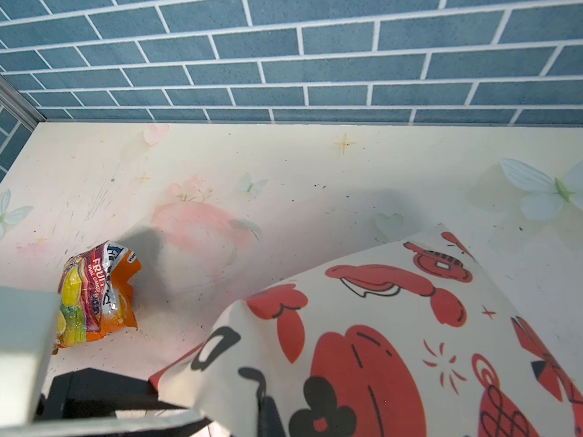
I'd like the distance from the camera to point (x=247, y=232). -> ~416 mm.
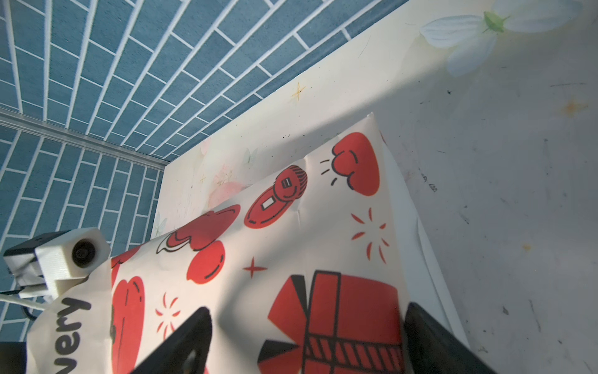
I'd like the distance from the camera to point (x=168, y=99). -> ~481 mm.
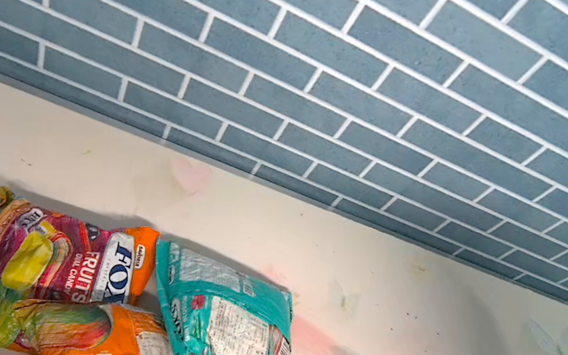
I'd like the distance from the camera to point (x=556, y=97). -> ~478 mm.
